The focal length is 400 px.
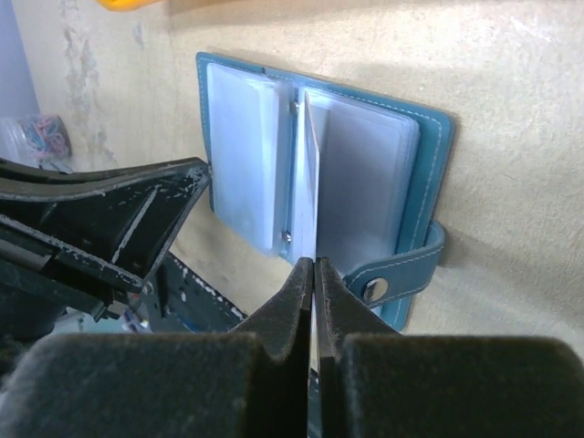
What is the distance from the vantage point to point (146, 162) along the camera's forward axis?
13.64 inches

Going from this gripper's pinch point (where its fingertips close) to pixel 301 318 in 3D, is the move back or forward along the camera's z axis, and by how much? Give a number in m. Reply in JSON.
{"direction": "back", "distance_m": 0.061}

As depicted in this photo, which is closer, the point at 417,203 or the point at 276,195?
the point at 417,203

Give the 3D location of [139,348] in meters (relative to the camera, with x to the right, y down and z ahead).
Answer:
(-0.013, 0.011, 0.034)

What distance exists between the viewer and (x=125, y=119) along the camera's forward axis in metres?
0.35

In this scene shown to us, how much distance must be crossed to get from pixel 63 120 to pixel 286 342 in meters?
0.52

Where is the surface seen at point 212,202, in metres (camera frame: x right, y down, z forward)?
(-0.054, -0.011, 0.274)

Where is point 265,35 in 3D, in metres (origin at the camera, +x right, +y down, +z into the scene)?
(-0.013, -0.089, 0.195)

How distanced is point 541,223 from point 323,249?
0.10 metres

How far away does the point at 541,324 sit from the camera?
13.4 centimetres

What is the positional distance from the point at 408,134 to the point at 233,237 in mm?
162

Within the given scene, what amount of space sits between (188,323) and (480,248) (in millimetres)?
293

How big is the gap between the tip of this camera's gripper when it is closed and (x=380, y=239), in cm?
3.4

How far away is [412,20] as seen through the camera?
0.14 meters

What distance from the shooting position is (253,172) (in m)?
0.22

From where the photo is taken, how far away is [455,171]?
14.2cm

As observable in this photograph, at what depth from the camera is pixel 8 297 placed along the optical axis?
20.8 centimetres

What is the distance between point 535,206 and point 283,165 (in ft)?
0.38

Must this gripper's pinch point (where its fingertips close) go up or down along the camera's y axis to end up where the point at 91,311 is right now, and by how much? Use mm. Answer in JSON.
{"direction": "down", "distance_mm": 32}

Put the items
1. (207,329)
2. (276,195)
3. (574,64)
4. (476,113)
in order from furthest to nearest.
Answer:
(207,329), (276,195), (476,113), (574,64)

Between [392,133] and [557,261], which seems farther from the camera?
[392,133]

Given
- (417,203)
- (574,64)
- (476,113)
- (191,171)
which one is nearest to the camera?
(574,64)

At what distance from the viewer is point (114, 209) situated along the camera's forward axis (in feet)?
0.74

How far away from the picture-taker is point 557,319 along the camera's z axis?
0.13m

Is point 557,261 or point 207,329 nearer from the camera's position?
point 557,261

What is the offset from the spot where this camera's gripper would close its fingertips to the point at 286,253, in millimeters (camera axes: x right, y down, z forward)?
(-11, 2, 75)

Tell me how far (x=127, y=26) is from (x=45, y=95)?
11.43 inches
